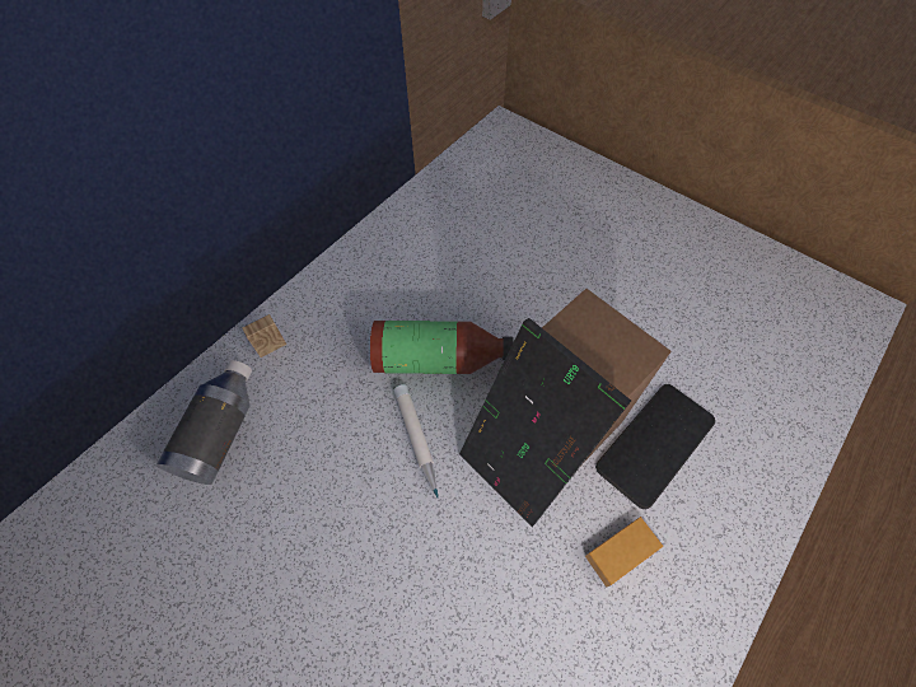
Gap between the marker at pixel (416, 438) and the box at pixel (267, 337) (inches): 6.6
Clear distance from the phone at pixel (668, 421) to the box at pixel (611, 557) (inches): 0.6
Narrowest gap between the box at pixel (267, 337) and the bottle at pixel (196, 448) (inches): 1.2
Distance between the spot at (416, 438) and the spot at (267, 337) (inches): 9.4
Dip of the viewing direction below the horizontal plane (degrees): 60
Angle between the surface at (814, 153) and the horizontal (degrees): 90
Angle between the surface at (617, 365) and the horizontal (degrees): 0
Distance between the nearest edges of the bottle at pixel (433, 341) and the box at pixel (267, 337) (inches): 5.0
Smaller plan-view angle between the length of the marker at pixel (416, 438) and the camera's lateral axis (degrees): 70
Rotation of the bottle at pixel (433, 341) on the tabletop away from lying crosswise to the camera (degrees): 1
